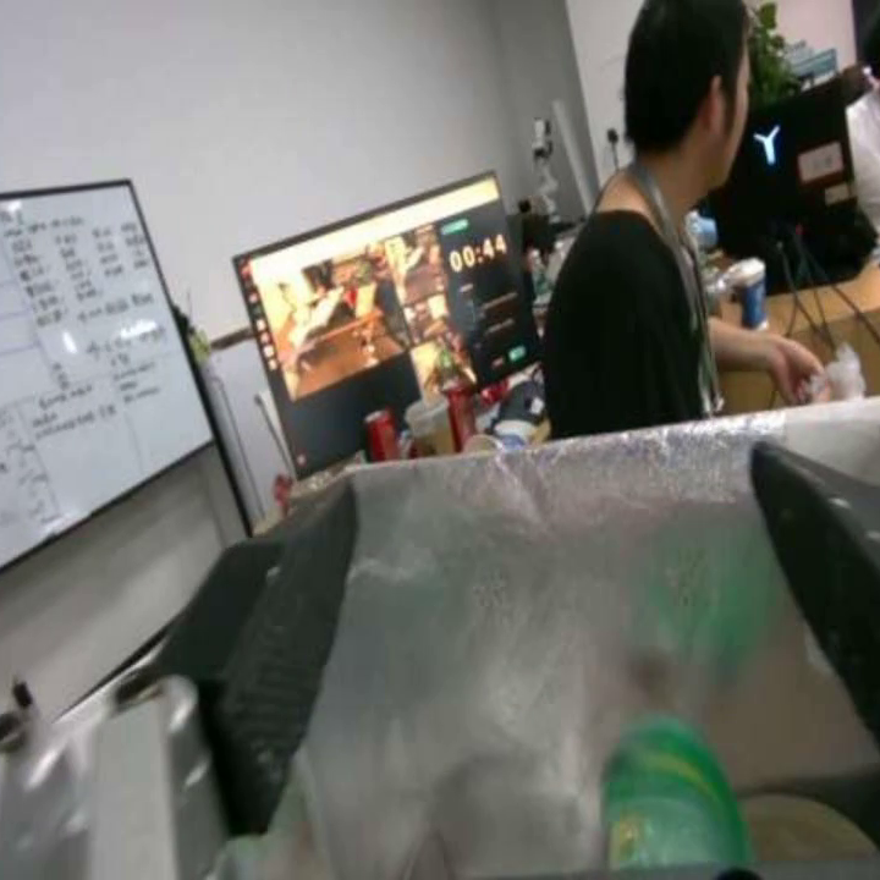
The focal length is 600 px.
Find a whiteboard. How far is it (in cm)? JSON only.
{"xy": [56, 389], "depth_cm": 208.9}
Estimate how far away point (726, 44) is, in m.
0.895
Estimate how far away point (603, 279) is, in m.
0.891
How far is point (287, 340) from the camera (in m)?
1.210
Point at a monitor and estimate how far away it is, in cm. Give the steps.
Location: (399, 303)
Opposite edges: (264, 368), (522, 283)
Size in pixels = √((522 - 264)² + (368 - 283)²) = 272 px
True size ≈ 59.9 cm
Distance from the camera = focal length × true size / size in pixels = 600 × 59.9 / 272 = 132.1 cm
